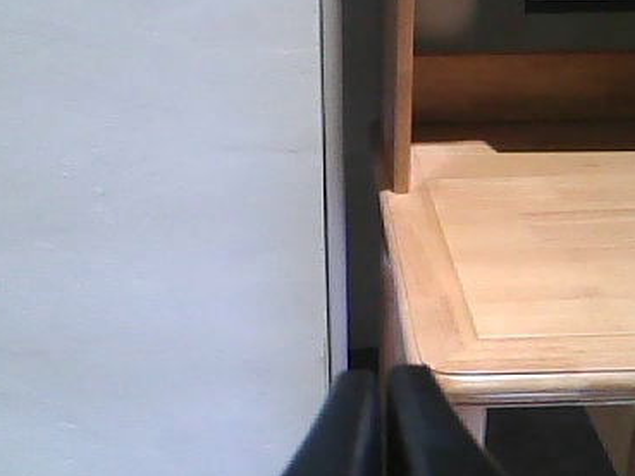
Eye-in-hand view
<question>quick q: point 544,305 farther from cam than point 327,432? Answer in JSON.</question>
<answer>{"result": true}</answer>
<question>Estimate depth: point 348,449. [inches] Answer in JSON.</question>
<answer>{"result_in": 3.7}</answer>
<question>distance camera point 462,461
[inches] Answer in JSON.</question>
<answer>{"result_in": 3.5}</answer>
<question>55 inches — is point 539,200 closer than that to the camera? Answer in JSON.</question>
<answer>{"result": true}</answer>
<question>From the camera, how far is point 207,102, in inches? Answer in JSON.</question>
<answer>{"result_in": 29.5}</answer>
